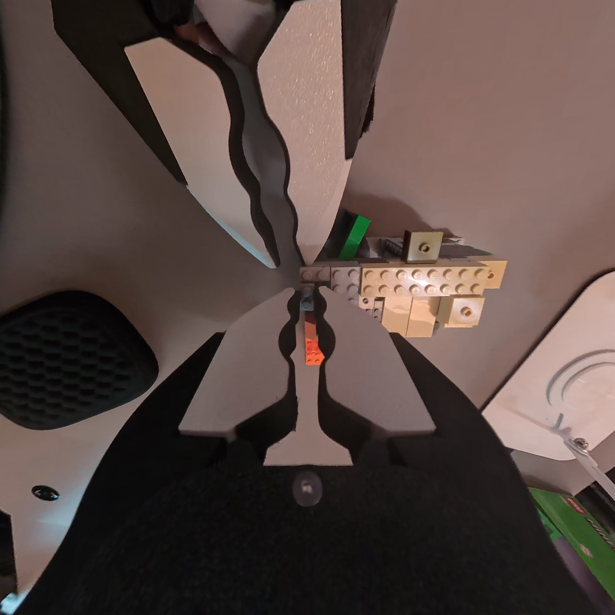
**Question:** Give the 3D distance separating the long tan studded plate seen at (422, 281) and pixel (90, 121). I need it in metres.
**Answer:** around 0.251 meters

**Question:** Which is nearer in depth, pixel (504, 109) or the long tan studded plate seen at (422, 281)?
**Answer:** the long tan studded plate seen at (422, 281)

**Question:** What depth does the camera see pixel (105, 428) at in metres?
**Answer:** around 0.307 meters

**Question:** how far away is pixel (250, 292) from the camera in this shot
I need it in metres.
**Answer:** around 0.239 meters

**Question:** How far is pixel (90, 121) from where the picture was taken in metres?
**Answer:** around 0.184 meters

